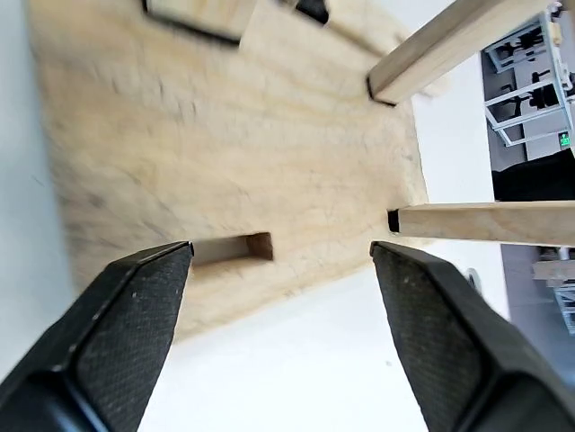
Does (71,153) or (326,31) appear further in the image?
(326,31)

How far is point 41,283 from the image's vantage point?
0.298ft

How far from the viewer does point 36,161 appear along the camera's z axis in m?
0.093

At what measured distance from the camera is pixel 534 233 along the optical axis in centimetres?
14.6

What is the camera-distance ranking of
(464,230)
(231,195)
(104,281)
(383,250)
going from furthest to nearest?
1. (464,230)
2. (231,195)
3. (383,250)
4. (104,281)

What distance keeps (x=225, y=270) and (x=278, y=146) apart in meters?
0.069

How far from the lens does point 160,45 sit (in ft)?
0.362

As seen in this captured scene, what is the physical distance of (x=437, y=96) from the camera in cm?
33.8

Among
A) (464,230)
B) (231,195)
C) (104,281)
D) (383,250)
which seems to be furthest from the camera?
(464,230)

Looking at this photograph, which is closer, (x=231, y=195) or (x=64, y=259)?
(x=64, y=259)

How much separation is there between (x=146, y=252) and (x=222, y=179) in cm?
5.3

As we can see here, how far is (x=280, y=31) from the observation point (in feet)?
0.488

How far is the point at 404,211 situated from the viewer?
0.620ft

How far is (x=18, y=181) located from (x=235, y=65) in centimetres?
9.9

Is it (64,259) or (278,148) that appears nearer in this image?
(64,259)

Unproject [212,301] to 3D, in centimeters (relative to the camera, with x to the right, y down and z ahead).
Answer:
(-3.0, 2.9, 11.4)

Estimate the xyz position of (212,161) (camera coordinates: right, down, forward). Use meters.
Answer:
(-0.032, -0.031, 0.120)

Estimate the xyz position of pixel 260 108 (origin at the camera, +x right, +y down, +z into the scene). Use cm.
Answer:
(-1.2, -6.3, 13.7)

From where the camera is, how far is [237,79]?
130mm

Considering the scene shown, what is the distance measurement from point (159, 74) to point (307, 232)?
3.82 inches

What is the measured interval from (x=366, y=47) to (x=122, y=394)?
24.5 cm

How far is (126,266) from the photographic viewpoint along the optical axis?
0.223 ft

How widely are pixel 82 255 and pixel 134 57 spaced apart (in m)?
0.077
